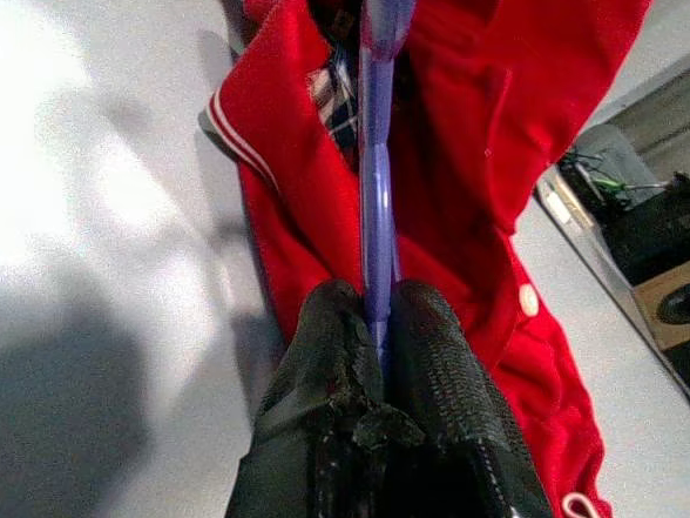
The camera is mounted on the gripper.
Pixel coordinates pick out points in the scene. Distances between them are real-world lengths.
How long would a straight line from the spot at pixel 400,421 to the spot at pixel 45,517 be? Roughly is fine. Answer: Approximately 66 mm.
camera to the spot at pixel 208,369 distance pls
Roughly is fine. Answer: Approximately 120 mm.
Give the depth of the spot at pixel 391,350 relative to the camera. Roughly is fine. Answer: Approximately 79 mm.
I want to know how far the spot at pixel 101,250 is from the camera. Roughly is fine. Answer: Approximately 116 mm.
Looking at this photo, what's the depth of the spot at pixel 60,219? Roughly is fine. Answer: Approximately 112 mm.
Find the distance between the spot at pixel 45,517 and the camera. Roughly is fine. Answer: Approximately 79 mm.
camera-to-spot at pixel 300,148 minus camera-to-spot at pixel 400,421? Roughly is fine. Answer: Approximately 105 mm.
